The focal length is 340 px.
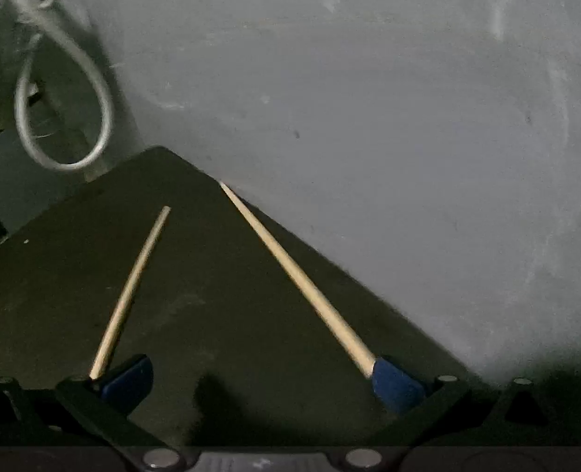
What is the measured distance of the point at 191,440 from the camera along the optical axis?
0.136 m

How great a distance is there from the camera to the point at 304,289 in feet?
0.644

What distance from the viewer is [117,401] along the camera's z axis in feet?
0.282

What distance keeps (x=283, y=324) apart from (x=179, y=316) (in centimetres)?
6.8

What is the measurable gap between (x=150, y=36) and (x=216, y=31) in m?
0.149

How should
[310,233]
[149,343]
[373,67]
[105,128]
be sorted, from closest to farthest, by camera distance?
[373,67]
[149,343]
[310,233]
[105,128]

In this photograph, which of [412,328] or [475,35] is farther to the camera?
[412,328]

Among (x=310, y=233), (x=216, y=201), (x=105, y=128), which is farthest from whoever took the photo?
(x=105, y=128)

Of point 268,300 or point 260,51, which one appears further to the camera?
point 268,300

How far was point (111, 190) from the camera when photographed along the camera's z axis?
1.257 feet

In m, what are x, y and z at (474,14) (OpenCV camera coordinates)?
(0.051, -0.062, 0.071)

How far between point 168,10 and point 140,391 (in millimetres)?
261

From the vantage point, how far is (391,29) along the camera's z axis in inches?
3.85

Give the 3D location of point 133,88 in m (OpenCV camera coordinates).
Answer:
(-0.237, -0.235, 0.464)

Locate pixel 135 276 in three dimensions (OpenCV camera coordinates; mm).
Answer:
(-114, 28, 238)

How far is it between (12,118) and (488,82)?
684 mm

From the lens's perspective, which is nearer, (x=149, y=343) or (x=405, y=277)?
(x=405, y=277)

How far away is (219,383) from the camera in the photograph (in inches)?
6.25

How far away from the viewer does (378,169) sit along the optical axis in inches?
5.68

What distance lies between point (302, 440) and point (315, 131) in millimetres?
143

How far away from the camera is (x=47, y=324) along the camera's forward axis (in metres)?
0.221

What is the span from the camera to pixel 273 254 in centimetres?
22.5

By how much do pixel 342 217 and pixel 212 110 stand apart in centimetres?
14.6
